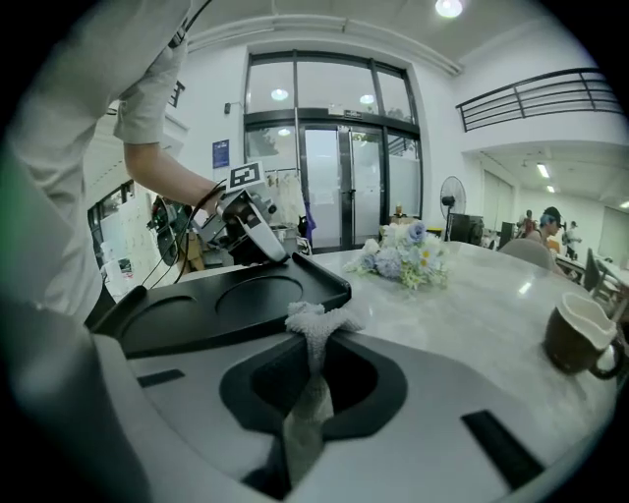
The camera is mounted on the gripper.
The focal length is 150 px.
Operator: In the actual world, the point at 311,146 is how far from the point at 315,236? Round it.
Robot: about 5 ft
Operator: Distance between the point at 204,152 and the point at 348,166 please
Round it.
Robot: about 8 ft
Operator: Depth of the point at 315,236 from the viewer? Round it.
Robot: about 9 ft
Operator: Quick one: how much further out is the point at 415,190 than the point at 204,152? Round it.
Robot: about 3 ft
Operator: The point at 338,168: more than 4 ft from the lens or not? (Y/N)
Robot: Y
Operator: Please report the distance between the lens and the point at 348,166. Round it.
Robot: about 8 ft
